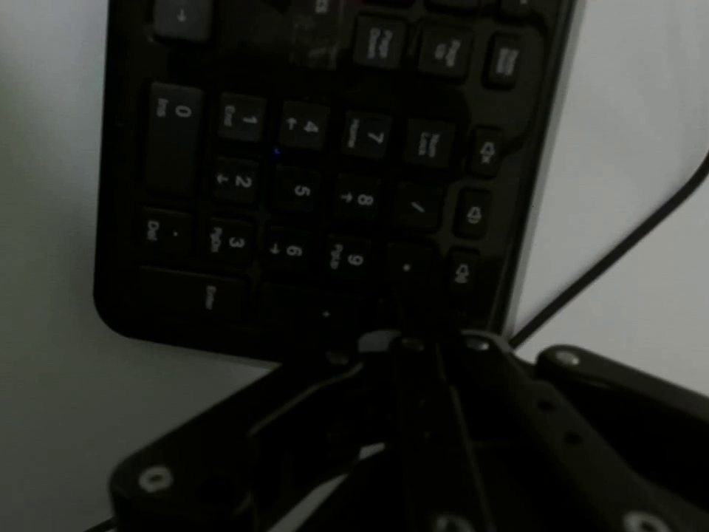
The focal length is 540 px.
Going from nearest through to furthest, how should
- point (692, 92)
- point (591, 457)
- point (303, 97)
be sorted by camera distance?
point (591, 457), point (303, 97), point (692, 92)

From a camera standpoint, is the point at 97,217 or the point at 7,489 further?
the point at 7,489

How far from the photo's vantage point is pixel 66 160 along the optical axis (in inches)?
6.83

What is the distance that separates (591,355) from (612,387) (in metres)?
0.01

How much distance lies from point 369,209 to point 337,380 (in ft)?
0.23

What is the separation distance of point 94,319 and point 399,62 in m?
0.13

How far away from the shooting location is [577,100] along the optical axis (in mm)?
190

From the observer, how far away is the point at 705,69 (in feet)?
0.63

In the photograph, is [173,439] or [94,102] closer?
[173,439]

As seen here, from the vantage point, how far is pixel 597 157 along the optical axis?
19.5cm

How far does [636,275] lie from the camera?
8.19 inches

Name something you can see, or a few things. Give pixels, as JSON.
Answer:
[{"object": "keyboard cable", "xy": [647, 222]}]

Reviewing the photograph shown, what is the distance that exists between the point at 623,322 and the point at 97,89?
0.20m

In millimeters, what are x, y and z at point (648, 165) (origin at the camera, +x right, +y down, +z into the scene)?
(102, -35, 199)

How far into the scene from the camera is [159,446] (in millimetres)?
90

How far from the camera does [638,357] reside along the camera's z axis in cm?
21.6

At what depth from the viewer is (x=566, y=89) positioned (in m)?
0.19

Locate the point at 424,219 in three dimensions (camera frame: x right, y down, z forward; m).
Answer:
(0.021, -0.015, 0.170)
